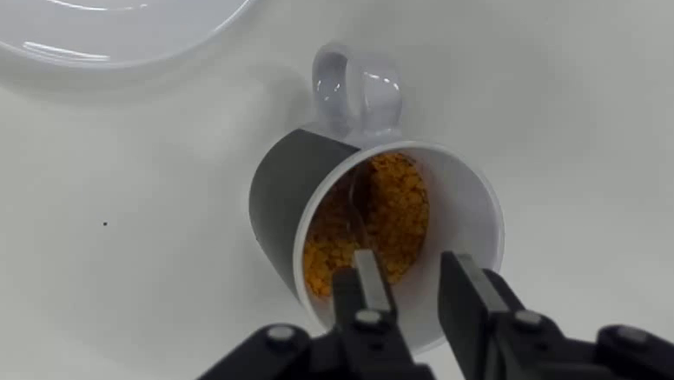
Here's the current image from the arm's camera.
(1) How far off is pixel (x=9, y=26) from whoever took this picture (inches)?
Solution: About 9.8 in.
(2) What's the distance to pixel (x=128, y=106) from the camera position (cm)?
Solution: About 28.1 cm.
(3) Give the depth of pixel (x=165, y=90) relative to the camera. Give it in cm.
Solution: About 28.6 cm.
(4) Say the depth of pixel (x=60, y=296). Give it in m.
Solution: About 0.286 m.
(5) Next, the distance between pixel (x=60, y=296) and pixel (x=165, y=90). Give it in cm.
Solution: About 11.5 cm.
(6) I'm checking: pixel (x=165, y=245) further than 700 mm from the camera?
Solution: No.
